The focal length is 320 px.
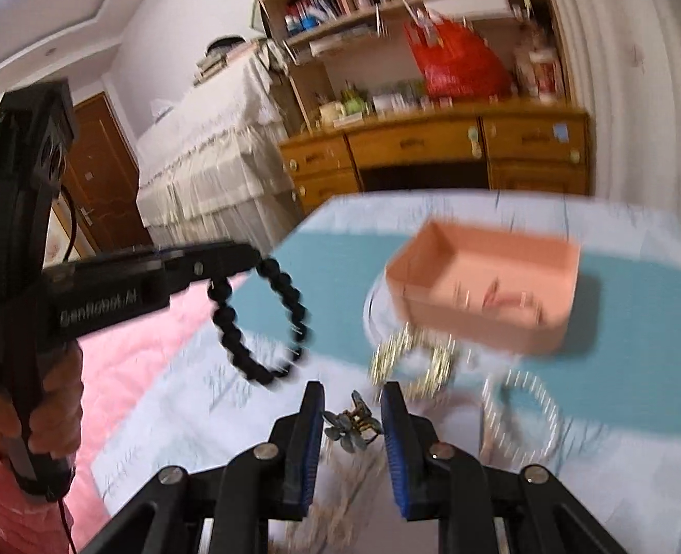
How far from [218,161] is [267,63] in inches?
20.84

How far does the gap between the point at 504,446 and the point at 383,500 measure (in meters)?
0.090

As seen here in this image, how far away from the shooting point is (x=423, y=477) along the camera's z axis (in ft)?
0.218

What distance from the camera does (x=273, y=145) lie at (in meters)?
1.389

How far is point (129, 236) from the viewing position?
9.403ft

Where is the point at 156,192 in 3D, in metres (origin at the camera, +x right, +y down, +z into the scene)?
(-1.255, -0.600, 1.846)

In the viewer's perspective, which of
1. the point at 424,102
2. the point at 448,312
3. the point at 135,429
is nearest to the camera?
the point at 448,312

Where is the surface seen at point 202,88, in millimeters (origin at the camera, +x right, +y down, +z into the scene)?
(-771, -1070, 1424)

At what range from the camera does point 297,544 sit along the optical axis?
162mm

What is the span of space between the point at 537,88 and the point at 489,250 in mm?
973

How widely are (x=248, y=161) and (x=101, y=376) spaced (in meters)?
1.050

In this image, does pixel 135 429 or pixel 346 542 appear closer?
pixel 346 542

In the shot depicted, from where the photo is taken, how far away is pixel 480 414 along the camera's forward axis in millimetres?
204

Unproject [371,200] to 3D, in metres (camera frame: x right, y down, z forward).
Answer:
(0.057, -0.145, 0.587)

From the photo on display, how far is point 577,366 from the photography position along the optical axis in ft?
0.651

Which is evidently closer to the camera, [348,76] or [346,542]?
[346,542]

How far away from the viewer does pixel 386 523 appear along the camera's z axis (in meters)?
0.161

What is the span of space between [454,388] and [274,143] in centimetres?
143.4

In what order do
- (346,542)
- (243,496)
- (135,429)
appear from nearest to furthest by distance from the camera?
1. (243,496)
2. (346,542)
3. (135,429)

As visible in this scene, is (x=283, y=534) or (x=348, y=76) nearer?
(x=283, y=534)

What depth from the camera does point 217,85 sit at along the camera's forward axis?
1.347 m

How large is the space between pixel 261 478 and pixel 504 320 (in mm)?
212

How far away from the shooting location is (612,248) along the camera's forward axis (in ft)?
0.927
